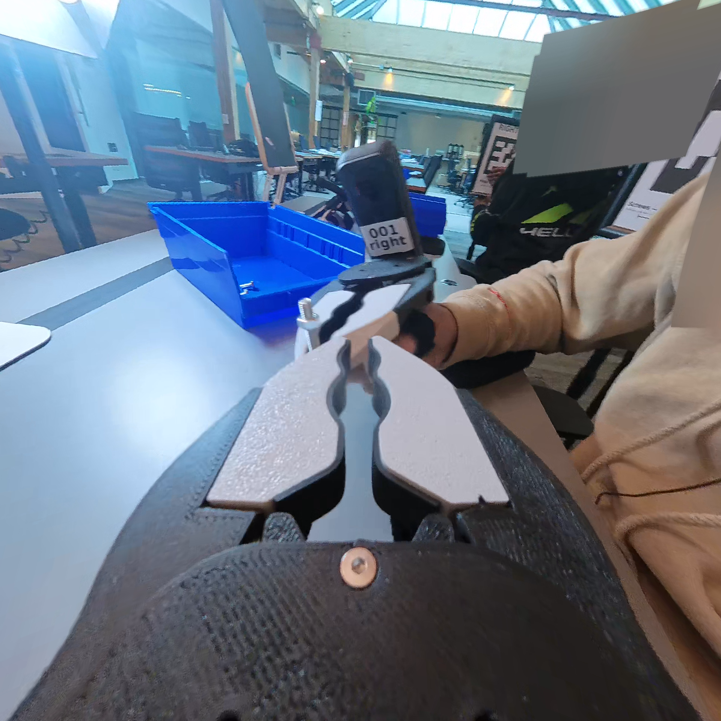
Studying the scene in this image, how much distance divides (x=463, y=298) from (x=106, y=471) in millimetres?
353

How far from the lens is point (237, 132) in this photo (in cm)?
444.4

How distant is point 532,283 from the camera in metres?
0.36

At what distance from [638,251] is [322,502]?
0.41 metres

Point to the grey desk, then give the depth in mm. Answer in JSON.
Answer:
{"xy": [117, 390], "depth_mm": 282}

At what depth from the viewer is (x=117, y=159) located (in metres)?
1.75

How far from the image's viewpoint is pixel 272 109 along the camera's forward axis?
1026 millimetres

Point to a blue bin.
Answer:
(218, 242)

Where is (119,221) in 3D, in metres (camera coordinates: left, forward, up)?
(2.552, 3.205, 1.474)

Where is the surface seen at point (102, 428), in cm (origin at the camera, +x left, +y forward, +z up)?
(21.0, 24.7, -5.5)

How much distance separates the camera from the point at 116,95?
168.07 inches

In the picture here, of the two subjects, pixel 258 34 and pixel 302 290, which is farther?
pixel 258 34

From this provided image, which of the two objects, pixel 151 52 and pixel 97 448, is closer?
pixel 97 448

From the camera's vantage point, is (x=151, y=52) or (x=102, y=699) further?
(x=151, y=52)

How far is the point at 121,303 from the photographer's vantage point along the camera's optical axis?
0.41 m

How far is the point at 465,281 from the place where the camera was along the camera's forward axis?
0.66m

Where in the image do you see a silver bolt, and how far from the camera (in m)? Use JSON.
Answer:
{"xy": [309, 323], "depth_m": 0.145}

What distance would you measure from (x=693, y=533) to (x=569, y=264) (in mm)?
283

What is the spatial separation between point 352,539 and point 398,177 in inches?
9.86

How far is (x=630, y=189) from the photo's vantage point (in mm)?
573
